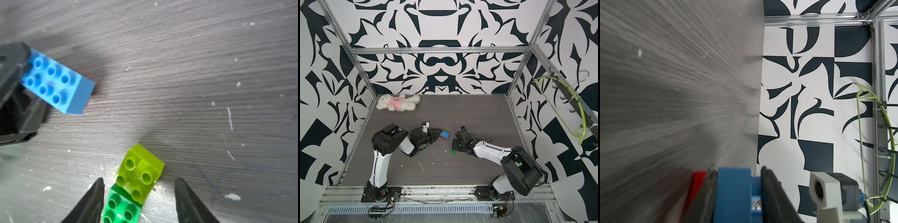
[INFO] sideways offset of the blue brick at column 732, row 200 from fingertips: Left 0.3 centimeters.
